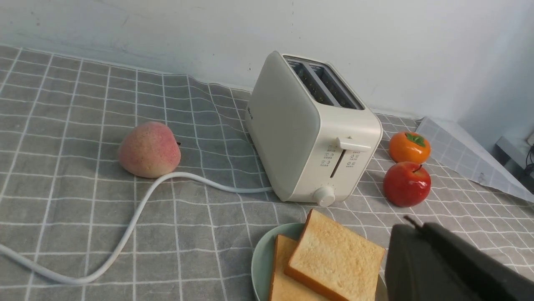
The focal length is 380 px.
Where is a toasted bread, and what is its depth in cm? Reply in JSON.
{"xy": [334, 259], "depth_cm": 45.3}
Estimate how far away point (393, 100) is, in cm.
95.6
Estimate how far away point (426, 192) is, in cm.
62.1
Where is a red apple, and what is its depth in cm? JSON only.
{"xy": [406, 183], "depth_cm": 61.6}
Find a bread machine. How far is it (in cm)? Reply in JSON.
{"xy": [300, 133], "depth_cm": 50.1}
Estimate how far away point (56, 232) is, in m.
0.40
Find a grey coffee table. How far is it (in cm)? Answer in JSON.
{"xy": [62, 201], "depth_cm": 43.4}
